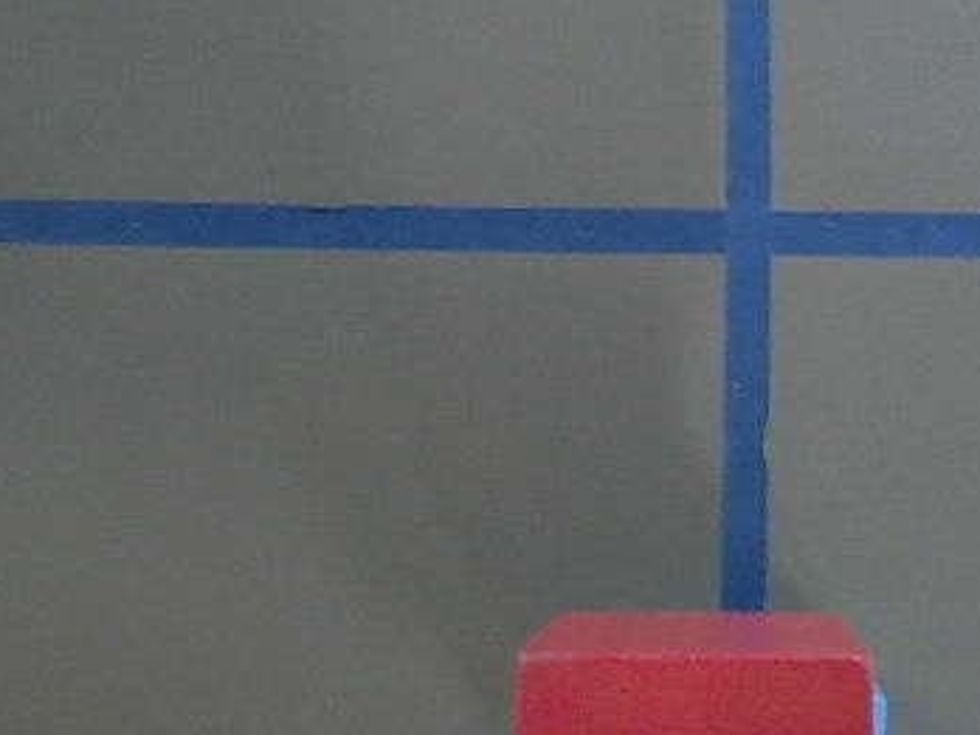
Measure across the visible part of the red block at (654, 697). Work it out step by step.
True size ≈ 5.0 cm
Edges: (517, 713), (875, 672)
Size in the image = √((875 - 517)² + (713 - 672)²) = 360 px
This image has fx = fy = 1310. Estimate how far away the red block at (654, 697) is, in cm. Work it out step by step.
Distance = focal length × true size / size in the image = 1310 × 5.0 / 360 = 18.2 cm
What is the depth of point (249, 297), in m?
0.291
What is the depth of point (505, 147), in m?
0.292
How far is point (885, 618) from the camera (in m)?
0.280
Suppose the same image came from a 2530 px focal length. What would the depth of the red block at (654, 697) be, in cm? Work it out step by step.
Distance = focal length × true size / size in the image = 2530 × 5.0 / 360 = 35.1 cm
